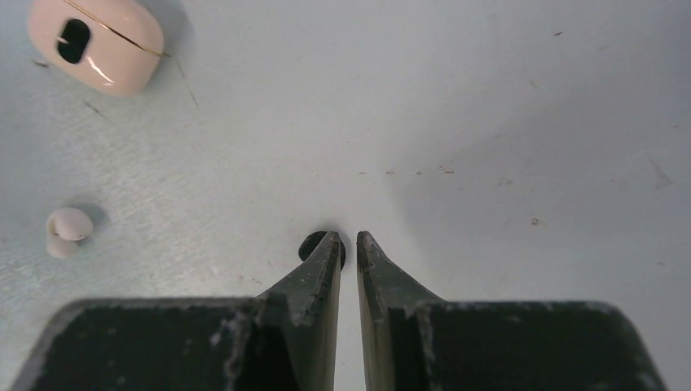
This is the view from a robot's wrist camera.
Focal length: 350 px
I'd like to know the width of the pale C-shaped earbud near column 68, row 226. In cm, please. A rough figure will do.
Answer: Around 3 cm
